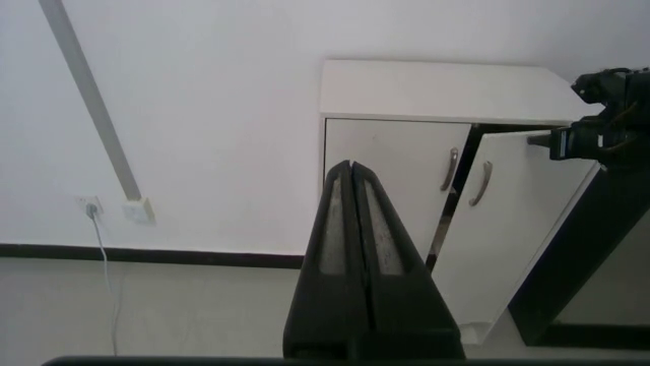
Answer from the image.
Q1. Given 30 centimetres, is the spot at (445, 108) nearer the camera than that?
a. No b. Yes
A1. a

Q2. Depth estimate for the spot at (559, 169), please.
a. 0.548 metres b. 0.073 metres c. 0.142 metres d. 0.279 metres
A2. a

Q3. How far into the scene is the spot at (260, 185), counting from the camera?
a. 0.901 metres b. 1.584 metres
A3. a

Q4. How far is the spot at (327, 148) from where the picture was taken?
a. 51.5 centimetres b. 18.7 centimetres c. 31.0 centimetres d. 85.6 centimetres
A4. a

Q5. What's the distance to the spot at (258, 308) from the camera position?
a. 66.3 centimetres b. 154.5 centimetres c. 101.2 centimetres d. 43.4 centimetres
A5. c

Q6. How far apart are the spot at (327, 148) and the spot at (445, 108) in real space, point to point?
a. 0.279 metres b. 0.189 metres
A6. b

